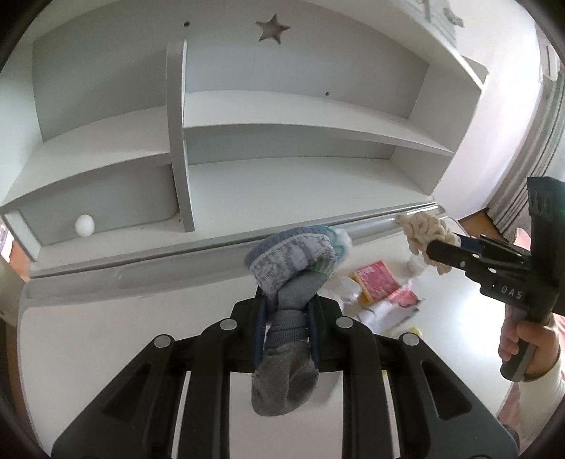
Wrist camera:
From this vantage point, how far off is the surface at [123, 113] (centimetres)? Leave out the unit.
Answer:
21.7
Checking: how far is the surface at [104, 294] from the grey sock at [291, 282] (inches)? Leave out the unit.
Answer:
7.1
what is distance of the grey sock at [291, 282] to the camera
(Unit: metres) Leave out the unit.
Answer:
0.091
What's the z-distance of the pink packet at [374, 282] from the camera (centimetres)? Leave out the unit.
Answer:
20.3
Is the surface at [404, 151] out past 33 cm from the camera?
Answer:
yes
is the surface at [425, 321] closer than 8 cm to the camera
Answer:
no
